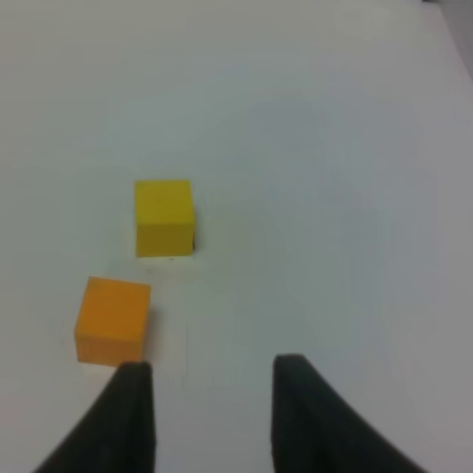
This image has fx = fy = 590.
Q: distance gripper fingertips→the loose yellow cube seen at (164, 217)?
(A) 286 mm (B) 115 mm (C) 181 mm
A: A
Q: distance gripper fingertips→the loose orange cube seen at (112, 320)?
(A) 239 mm (B) 108 mm (C) 161 mm
A: A
